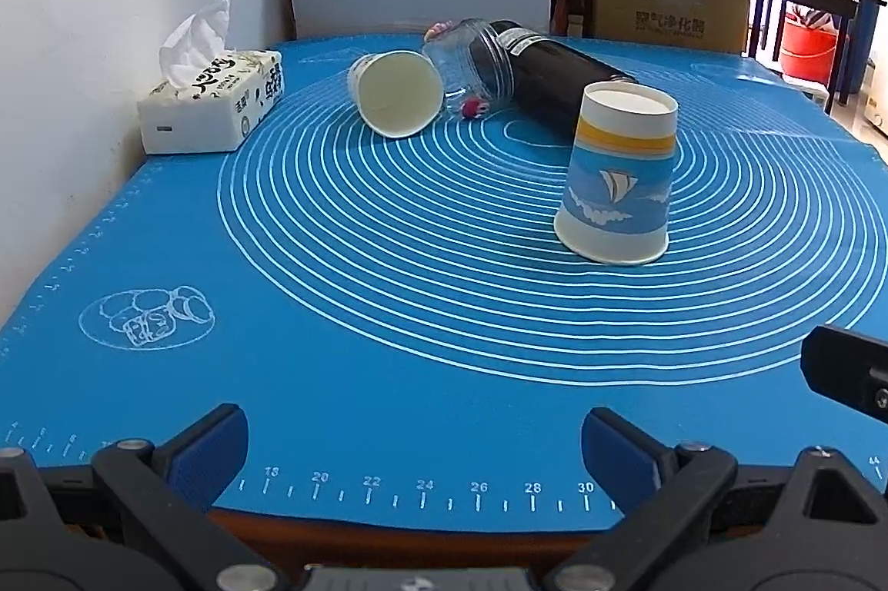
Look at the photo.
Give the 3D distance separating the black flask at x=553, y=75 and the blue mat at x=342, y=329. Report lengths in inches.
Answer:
10.5 in
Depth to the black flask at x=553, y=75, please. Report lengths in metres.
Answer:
0.410 m
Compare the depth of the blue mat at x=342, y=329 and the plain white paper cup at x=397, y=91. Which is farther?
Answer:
The plain white paper cup
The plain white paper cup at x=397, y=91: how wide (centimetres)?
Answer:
6.9 cm
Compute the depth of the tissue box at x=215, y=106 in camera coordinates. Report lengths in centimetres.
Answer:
41.5 cm
